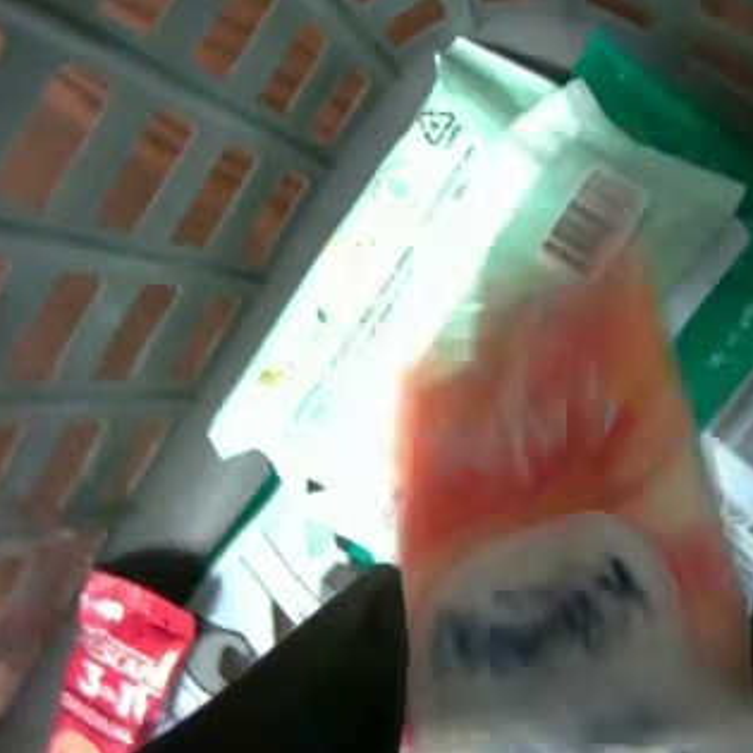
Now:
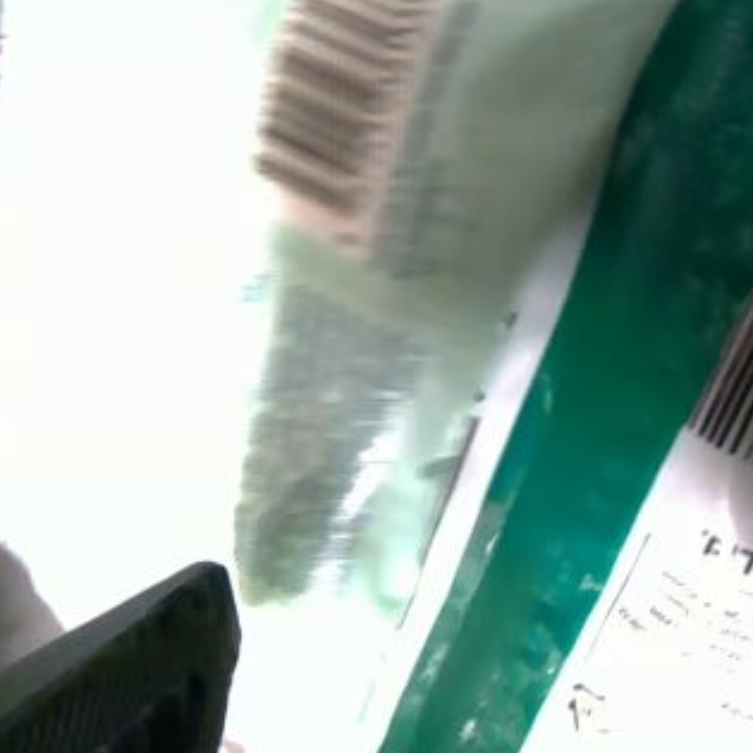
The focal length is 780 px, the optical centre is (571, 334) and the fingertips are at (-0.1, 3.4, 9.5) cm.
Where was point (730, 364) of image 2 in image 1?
[735, 402]
